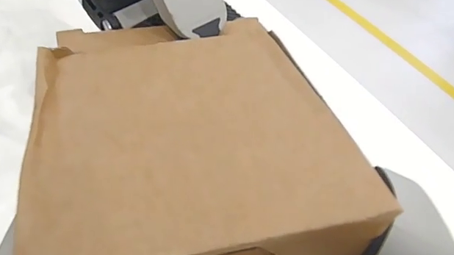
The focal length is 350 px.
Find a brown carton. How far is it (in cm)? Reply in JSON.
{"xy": [197, 201], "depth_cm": 7.6}
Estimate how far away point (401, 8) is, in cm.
204.5
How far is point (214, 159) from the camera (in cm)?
8.3
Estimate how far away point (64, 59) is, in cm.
11.3
